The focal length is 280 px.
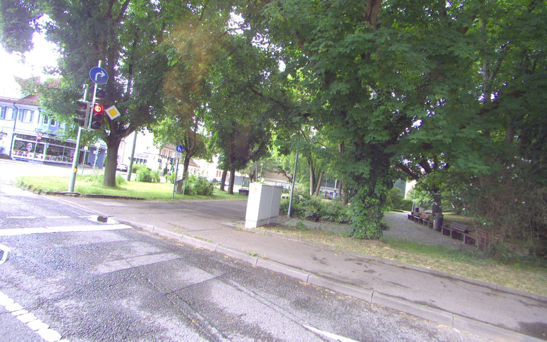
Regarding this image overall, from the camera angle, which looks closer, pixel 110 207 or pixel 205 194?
pixel 110 207

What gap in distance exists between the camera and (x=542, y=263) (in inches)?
303

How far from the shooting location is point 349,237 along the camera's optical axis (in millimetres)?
8719

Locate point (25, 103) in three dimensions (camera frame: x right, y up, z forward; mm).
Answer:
(-32410, 9482, 36610)

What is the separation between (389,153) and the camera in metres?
7.12

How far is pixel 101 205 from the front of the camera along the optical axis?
377 inches

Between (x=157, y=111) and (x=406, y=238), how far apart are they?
43.1 ft

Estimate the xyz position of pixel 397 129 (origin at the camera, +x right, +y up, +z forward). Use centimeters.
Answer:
(356, 139, 818)

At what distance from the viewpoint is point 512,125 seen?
6.96 meters

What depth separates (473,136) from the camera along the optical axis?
5.71 metres

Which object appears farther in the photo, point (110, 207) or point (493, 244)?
point (110, 207)

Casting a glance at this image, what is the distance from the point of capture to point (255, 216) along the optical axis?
833 cm

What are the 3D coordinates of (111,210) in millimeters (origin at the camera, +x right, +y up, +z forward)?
(-5095, -956, 8761)

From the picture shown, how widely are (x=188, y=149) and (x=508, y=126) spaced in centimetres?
2898

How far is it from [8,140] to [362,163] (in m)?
47.5

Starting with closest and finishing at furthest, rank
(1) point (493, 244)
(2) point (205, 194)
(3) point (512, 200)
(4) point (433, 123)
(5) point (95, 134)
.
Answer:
(4) point (433, 123), (3) point (512, 200), (1) point (493, 244), (5) point (95, 134), (2) point (205, 194)

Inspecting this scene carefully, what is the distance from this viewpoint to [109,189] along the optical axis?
14601 mm

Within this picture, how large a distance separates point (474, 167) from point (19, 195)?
13094mm

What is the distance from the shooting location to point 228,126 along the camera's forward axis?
21.5m

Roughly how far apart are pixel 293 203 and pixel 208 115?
16.0 meters

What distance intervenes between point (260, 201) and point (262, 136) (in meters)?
16.9

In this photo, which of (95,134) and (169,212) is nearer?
(169,212)

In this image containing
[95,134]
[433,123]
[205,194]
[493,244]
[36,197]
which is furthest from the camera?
[205,194]
